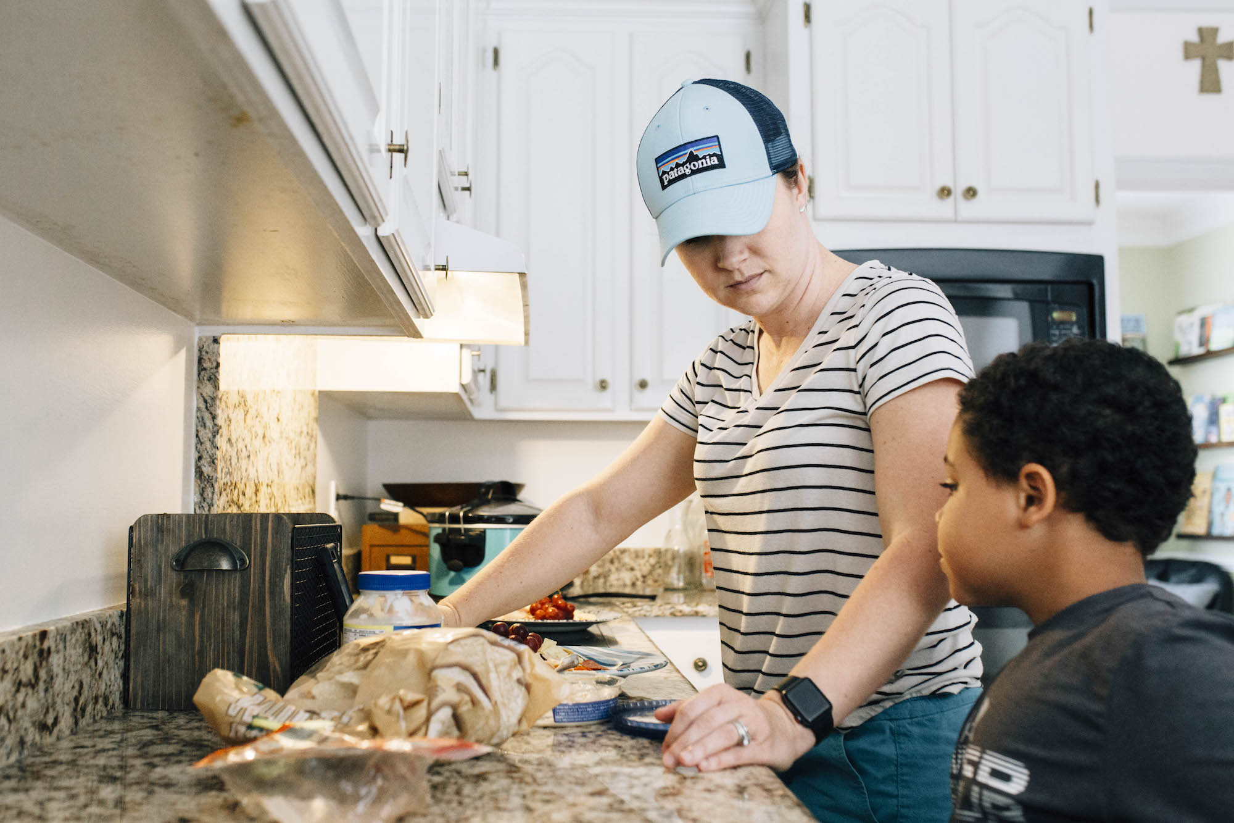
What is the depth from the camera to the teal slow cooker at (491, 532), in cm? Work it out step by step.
Edge pixels: (432, 595), (536, 507)
Actual size parallel to the image plane ≈ 32.7 cm
Apparent size = √((536 - 432)² + (595 - 507)²) = 136 px
Focal length ≈ 980 px
Depth = focal length × actual size / apparent size = 980 × 32.7 / 136 = 235.6 cm
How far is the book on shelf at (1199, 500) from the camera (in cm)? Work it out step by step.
Edge pixels: (1198, 471), (1192, 535)
Actual size parallel to the image plane ≈ 30.2 cm
Apparent size = √((1198 - 1192)² + (535 - 471)²) = 64 px
Depth = focal length × actual size / apparent size = 980 × 30.2 / 64 = 462.4 cm
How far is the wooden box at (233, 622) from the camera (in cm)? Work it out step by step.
Edge pixels: (126, 620), (340, 620)
Actual size parallel to the image plane ≈ 22.1 cm
Apparent size = 340 - 126 = 214 px
Depth = focal length × actual size / apparent size = 980 × 22.1 / 214 = 101.2 cm
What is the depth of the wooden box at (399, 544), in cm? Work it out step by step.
Edge pixels: (361, 547), (429, 547)
Actual size parallel to the image plane ≈ 17.5 cm
Apparent size = 429 - 361 = 68 px
Depth = focal length × actual size / apparent size = 980 × 17.5 / 68 = 252.2 cm
